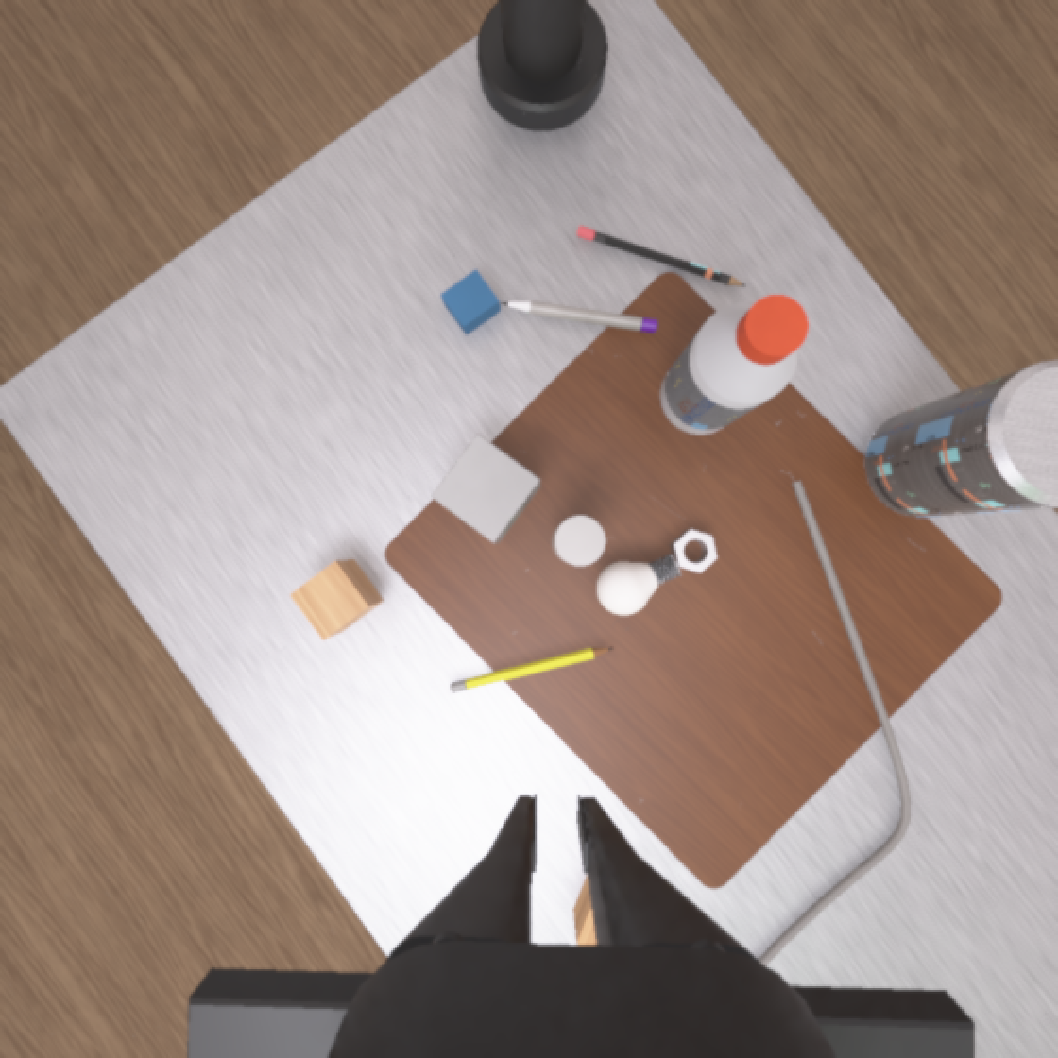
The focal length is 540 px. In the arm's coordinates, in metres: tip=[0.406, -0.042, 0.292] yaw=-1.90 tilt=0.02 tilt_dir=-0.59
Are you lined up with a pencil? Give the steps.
Pencil: at (526, 669)
Going straight down, the gripper lands at: (543, 643)
Offset right in the picture ≈ -0.012 m
Offset up in the picture ≈ -0.017 m
Picture right, in the arm's axes = (cos(yaw), sin(yaw)) = (cos(-1.90), sin(-1.90)) = (-0.323, -0.946)
Picture up, in the arm's axes = (-sin(yaw), cos(yaw)) = (0.946, -0.323)
Move = offset right × picture right + offset up × picture up = -0.012 × (-0.323, -0.946) + (-0.017) × (0.946, -0.323) = (-0.012, 0.017) m
Goal = tip + move = (0.406, -0.042) + (-0.012, 0.017) = (0.394, -0.025) m
Length of the move = √((-0.012)² + 0.017²) = 0.021 m
Lined up (within 0.02 m)? 0.021 ≥ 0.02, so no
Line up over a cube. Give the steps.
Cube: at (337, 597)
Going straight down, the gripper lands at: (543, 643)
Offset right in the picture ≈ -0.131 m
Offset up in the picture ≈ 0.032 m
Picture right, in the arm's axes = (cos(yaw), sin(yaw)) = (cos(-1.90), sin(-1.90)) = (-0.323, -0.946)
Picture up, in the arm's axes = (-sin(yaw), cos(yaw)) = (0.946, -0.323)
Move = offset right × picture right + offset up × picture up = -0.131 × (-0.323, -0.946) + 0.032 × (0.946, -0.323) = (0.073, 0.114) m
Goal = tip + move = (0.406, -0.042) + (0.073, 0.114) = (0.479, 0.072) m
Length of the move = √(0.073² + 0.114²) = 0.135 m
Lined up before the move (within 0.02 m)? 0.135 ≥ 0.02, so no
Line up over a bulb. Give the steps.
Bulb: at (633, 582)
Going straight down, the gripper lands at: (543, 643)
Offset right in the picture ≈ 0.055 m
Offset up in the picture ≈ 0.045 m
Picture right, in the arm's axes = (cos(yaw), sin(yaw)) = (cos(-1.90), sin(-1.90)) = (-0.323, -0.946)
Picture up, in the arm's axes = (-sin(yaw), cos(yaw)) = (0.946, -0.323)
Move = offset right × picture right + offset up × picture up = 0.055 × (-0.323, -0.946) + 0.045 × (0.946, -0.323) = (0.025, -0.067) m
Goal = tip + move = (0.406, -0.042) + (0.025, -0.067) = (0.431, -0.109) m
Length of the move = √(0.025² + (-0.067)²) = 0.072 m
Lined up before the move (within 0.02 m)? 0.072 ≥ 0.02, so no
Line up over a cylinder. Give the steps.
Cylinder: at (579, 541)
Going straight down, the gripper lands at: (543, 643)
Offset right in the picture ≈ 0.018 m
Offset up in the picture ≈ 0.071 m
Picture right, in the arm's axes = (cos(yaw), sin(yaw)) = (cos(-1.90), sin(-1.90)) = (-0.323, -0.946)
Picture up, in the arm's axes = (-sin(yaw), cos(yaw)) = (0.946, -0.323)
Move = offset right × picture right + offset up × picture up = 0.018 × (-0.323, -0.946) + 0.071 × (0.946, -0.323) = (0.061, -0.040) m
Goal = tip + move = (0.406, -0.042) + (0.061, -0.040) = (0.467, -0.082) m
Length of the move = √(0.061² + (-0.040)²) = 0.073 m
Lined up before the move (within 0.02 m)? 0.073 ≥ 0.02, so no
